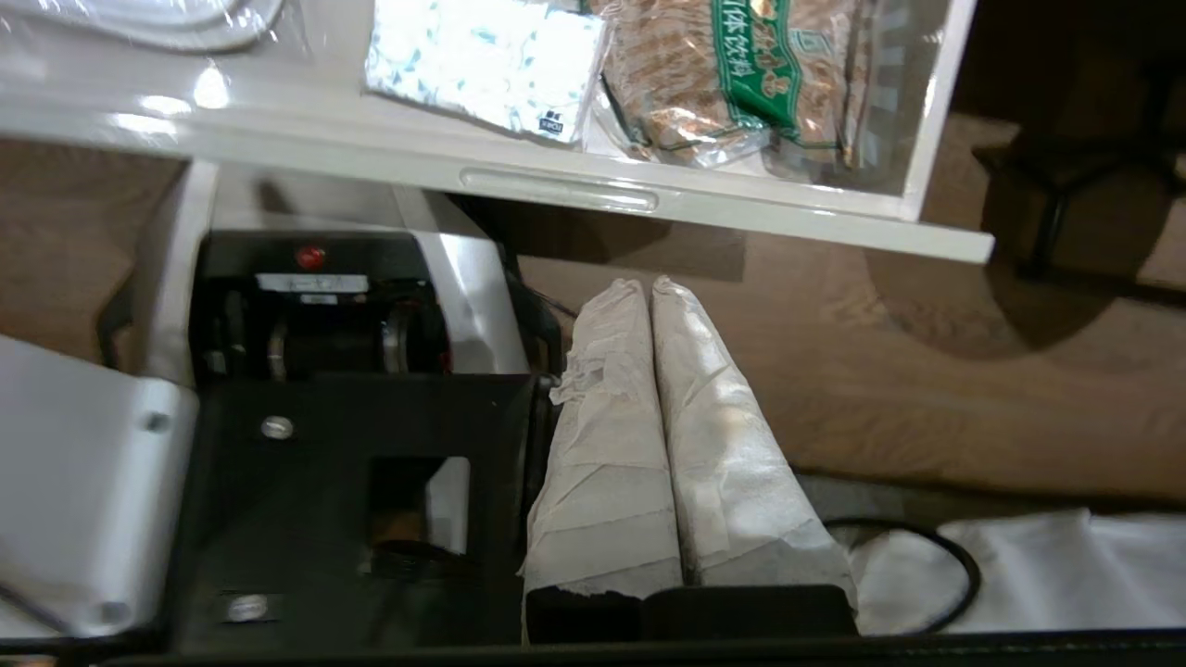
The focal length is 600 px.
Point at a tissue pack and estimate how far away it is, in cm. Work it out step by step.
Position in the image: (483, 54)
Endpoints: (372, 34), (594, 82)
Size in pixels = sqrt((594 - 372)**2 + (82 - 34)**2) = 227 px
Physical size ~ 18.7 cm
Distance from the camera = focal length * physical size / size in pixels = 600 * 18.7 / 227 = 49.4 cm
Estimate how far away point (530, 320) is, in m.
0.767
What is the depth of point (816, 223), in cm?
37.0
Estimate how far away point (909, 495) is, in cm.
94.0
